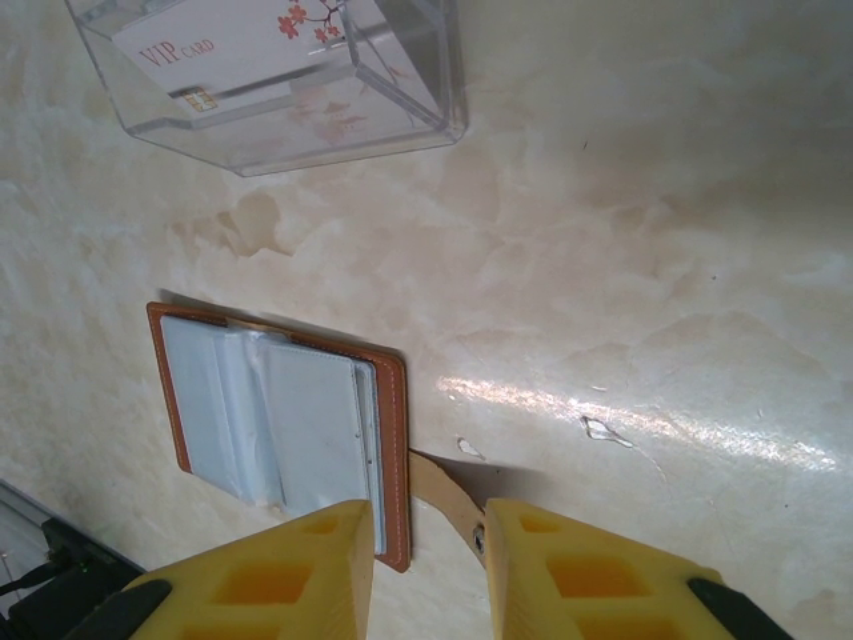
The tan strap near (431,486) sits 12.4 centimetres from the gripper's fingertips.
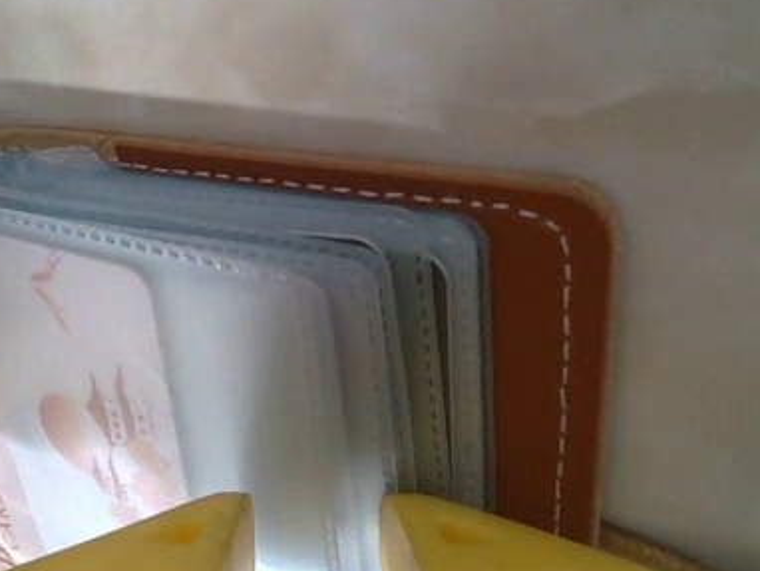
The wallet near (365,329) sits 3.1 centimetres from the gripper's fingertips.
